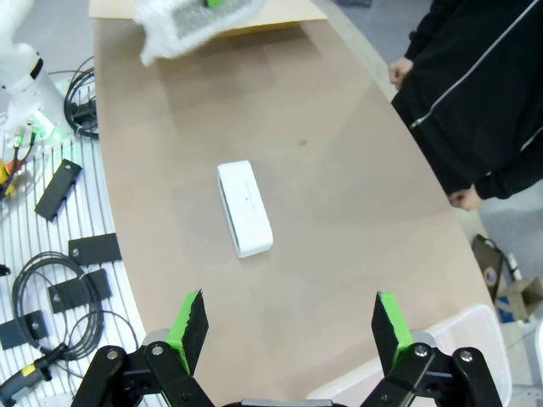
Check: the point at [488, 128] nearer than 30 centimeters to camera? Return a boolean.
False

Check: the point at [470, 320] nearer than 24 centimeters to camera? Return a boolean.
False

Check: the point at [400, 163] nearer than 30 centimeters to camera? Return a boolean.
False

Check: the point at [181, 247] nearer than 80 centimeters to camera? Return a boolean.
True

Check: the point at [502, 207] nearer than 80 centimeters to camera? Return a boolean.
False

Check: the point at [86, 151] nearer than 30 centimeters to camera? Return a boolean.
False

